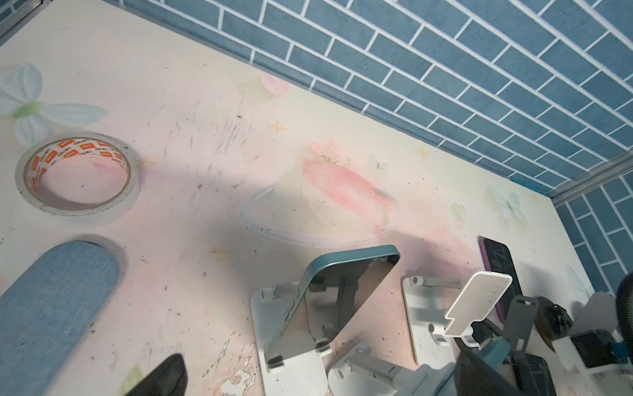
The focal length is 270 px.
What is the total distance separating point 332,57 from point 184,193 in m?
0.360

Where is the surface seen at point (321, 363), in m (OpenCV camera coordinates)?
(0.006, 0.168, 0.291)

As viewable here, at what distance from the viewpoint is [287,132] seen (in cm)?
45.2

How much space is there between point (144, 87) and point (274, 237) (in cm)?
26.8

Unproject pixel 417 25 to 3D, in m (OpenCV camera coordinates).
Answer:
(0.170, -0.272, 0.468)

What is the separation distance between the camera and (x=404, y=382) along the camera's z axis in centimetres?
23.0

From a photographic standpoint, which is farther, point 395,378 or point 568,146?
point 568,146

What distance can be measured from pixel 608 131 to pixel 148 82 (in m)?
0.930

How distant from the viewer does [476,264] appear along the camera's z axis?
19.40 inches

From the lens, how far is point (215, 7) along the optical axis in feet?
1.530

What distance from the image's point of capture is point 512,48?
48.8 centimetres

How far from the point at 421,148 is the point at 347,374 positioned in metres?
0.464

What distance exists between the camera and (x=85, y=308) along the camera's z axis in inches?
8.74

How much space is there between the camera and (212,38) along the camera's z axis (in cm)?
50.5

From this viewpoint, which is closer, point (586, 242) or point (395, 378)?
point (395, 378)

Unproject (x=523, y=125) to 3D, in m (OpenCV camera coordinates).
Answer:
(0.467, -0.151, 0.615)

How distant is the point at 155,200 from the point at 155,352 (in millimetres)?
150

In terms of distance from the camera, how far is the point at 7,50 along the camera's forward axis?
0.330 meters

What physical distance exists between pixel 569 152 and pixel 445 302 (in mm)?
560

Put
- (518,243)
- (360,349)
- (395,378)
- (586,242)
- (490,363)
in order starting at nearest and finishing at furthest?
(490,363)
(395,378)
(360,349)
(518,243)
(586,242)

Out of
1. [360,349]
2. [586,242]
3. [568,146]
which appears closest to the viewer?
[360,349]

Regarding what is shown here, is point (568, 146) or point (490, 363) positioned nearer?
point (490, 363)

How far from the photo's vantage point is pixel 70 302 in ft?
0.715
